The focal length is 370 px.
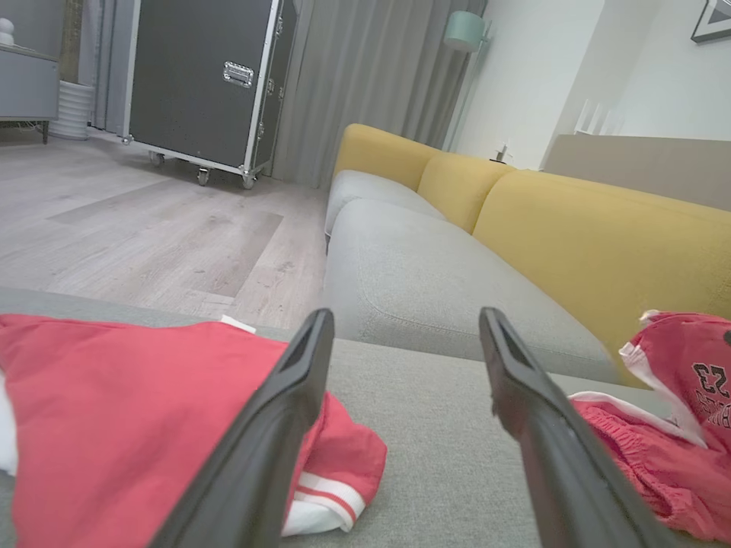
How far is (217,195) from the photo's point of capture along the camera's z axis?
2.324 m

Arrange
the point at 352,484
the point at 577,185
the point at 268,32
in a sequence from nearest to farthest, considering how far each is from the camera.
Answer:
the point at 352,484 → the point at 577,185 → the point at 268,32

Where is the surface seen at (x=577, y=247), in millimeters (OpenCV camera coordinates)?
(575, -72, 958)

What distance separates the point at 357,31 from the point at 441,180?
5.904 ft

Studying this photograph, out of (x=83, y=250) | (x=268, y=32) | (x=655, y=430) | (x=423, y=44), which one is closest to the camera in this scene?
(x=655, y=430)

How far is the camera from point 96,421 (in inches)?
7.38

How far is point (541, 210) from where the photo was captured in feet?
3.877

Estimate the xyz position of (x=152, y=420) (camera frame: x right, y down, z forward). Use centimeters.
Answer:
(-9.9, 6.9, 18.0)

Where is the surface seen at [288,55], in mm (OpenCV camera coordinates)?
(-566, -1642, 2908)

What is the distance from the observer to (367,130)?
2668 mm

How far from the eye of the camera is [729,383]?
0.260 m

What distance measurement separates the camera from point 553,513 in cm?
5.8

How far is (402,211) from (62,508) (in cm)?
135.9

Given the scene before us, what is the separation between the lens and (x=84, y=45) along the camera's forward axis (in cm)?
282.7

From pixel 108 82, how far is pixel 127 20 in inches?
19.11

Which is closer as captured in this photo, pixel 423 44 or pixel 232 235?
pixel 232 235

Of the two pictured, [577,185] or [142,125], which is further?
[142,125]

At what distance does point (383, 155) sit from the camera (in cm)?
267.2

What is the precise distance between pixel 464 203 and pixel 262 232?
0.994 metres

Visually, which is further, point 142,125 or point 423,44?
point 423,44

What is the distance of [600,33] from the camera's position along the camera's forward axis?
1593 mm

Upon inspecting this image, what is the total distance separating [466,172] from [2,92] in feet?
7.532

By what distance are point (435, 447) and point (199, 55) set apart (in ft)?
8.268
